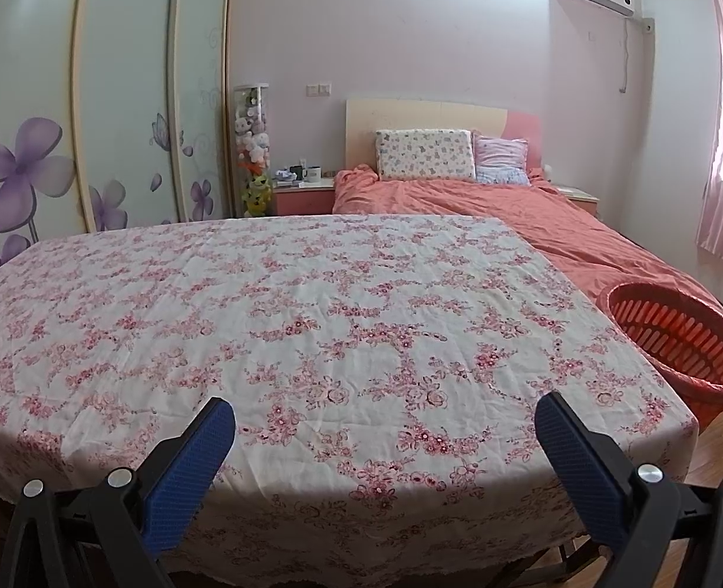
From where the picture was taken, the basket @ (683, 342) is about 0.44m away.
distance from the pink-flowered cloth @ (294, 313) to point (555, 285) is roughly 0.34m
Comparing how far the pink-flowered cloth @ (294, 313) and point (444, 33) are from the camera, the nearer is the pink-flowered cloth @ (294, 313).
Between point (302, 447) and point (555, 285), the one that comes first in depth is point (302, 447).
